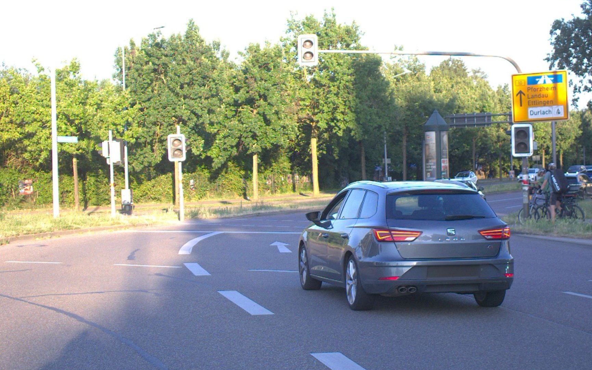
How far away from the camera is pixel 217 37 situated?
69305 mm

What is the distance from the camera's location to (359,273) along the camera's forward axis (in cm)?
1289

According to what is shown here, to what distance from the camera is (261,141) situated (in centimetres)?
7848

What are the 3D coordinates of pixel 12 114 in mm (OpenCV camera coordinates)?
(-15548, -3834, 64312)

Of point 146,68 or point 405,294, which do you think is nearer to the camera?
point 405,294

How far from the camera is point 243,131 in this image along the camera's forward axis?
76.2 m

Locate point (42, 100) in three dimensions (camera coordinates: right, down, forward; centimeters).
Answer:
(-1314, -438, 6070)

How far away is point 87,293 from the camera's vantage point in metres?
15.3

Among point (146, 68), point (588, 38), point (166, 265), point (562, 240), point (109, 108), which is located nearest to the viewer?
point (166, 265)

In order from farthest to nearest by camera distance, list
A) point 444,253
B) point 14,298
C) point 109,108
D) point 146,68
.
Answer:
point 146,68, point 109,108, point 14,298, point 444,253

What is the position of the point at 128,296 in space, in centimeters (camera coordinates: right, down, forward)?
(-212, 140, 1487)

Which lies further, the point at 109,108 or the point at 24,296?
the point at 109,108

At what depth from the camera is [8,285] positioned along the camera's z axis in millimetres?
16776

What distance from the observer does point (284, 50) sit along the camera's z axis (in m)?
78.9

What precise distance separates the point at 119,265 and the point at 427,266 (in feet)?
31.6

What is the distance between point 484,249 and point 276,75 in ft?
223

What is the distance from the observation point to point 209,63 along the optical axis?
6829 centimetres

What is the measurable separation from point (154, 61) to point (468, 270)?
56861mm

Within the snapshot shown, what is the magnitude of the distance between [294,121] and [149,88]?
14273 millimetres

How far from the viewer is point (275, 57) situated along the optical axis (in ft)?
256

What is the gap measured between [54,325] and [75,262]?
10044 mm

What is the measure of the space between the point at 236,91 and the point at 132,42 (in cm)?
737
